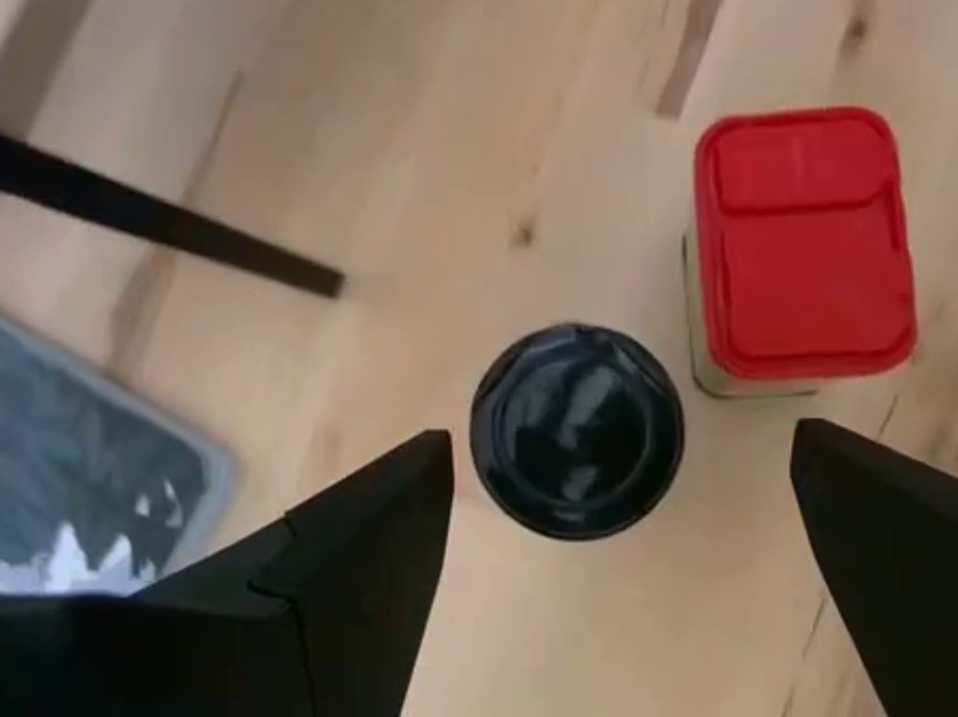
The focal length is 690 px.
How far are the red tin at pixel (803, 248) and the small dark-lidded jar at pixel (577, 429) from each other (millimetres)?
The real-world distance between the red tin at pixel (803, 248) and the small dark-lidded jar at pixel (577, 429) is approximately 70 millimetres.
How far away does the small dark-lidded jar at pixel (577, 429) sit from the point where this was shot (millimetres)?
The small dark-lidded jar at pixel (577, 429) sits 138 millimetres from the camera.
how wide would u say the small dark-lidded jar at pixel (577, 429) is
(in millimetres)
The width of the small dark-lidded jar at pixel (577, 429) is 43 millimetres.
